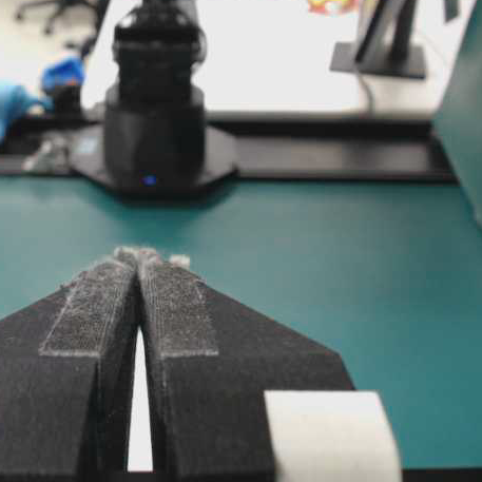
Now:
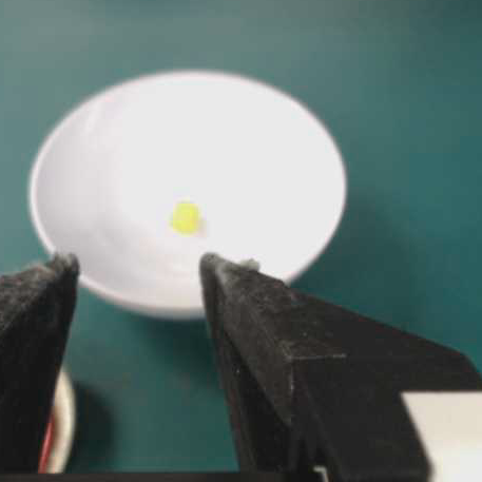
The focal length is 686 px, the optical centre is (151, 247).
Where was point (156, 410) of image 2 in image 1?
out of view
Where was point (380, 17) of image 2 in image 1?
[345, 300]
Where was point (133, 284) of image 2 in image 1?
out of view
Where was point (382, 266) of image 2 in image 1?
out of view
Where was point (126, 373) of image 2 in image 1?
out of view
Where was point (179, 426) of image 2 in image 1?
out of view
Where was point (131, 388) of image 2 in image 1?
out of view
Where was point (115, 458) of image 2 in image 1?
out of view
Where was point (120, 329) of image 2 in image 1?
out of view
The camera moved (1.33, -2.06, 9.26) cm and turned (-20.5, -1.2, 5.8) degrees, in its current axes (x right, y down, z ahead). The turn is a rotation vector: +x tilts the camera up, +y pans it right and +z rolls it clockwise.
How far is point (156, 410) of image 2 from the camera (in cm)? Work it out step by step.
Same point in image 1: out of view, so can't triangulate
Depth: about 33.6 cm
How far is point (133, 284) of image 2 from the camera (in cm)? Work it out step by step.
Same point in image 1: out of view, so can't triangulate
Depth: about 35.1 cm
